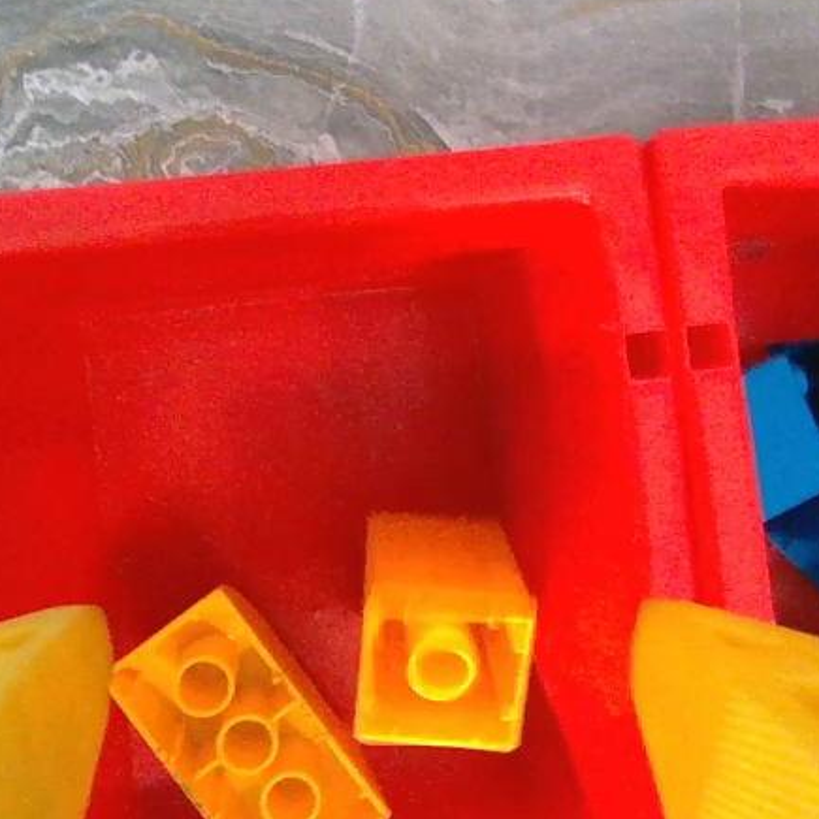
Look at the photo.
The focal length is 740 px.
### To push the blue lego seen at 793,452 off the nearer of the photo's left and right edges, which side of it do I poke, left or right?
Left.

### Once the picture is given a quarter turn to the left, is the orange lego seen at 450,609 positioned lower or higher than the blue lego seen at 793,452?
Lower.

